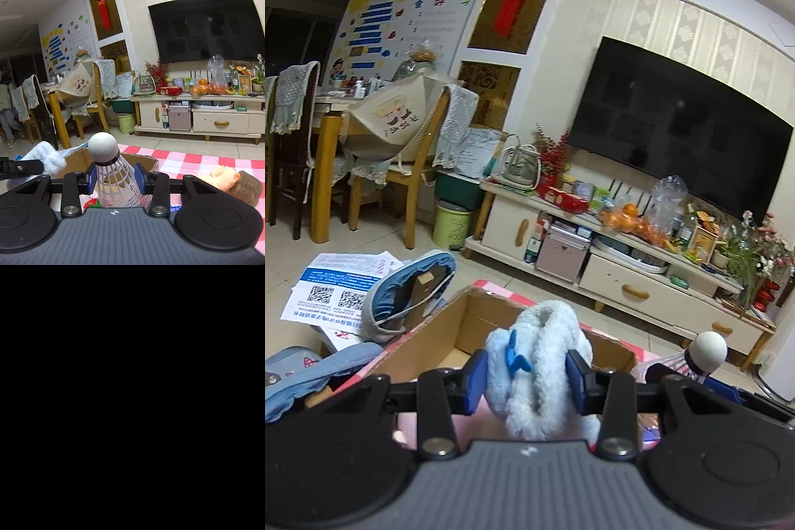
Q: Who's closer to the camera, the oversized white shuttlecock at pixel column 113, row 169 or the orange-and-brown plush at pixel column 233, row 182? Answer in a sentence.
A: Looking at the oversized white shuttlecock at pixel column 113, row 169 and the orange-and-brown plush at pixel column 233, row 182, what sits nearer the lens is the oversized white shuttlecock.
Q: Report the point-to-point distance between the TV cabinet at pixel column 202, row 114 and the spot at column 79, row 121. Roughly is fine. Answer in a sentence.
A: From the TV cabinet at pixel column 202, row 114 to the spot at column 79, row 121 it is 1.3 m.
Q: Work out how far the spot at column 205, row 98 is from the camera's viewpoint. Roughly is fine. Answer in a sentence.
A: The camera's distance to the spot at column 205, row 98 comes out to 1.1 m.
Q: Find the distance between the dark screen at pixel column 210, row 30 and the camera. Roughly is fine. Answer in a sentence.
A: The depth at the dark screen at pixel column 210, row 30 is 1.0 m.
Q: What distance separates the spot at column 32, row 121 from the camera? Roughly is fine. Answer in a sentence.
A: The camera sees the spot at column 32, row 121 at a depth of 1.6 m.
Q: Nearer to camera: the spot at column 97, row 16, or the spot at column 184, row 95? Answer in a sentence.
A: Comparing the spot at column 97, row 16 with the spot at column 184, row 95, the nearer to the camera is the spot at column 184, row 95.
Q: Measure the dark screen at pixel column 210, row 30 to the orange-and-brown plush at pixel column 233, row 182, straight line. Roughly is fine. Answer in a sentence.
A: The distance of the dark screen at pixel column 210, row 30 from the orange-and-brown plush at pixel column 233, row 182 is about 1.4 m.
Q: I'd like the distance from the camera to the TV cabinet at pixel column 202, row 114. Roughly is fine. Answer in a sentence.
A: The depth of the TV cabinet at pixel column 202, row 114 is 1.1 m.
